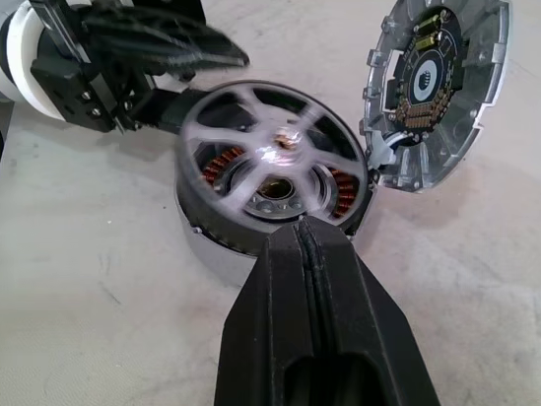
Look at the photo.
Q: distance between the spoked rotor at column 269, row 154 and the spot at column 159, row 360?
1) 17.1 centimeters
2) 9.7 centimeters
2) 9.7 centimeters
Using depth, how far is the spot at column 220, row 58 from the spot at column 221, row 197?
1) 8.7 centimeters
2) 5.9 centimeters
2) 5.9 centimeters
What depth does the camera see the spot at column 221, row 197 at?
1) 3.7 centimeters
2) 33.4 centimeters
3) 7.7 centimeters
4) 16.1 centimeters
4) 16.1 centimeters
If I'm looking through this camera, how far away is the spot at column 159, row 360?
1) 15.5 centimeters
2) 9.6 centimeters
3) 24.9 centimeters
1) 15.5 centimeters
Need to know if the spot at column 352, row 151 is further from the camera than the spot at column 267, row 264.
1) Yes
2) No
1) Yes
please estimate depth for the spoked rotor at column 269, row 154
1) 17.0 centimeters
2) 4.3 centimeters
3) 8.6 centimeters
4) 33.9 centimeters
1) 17.0 centimeters
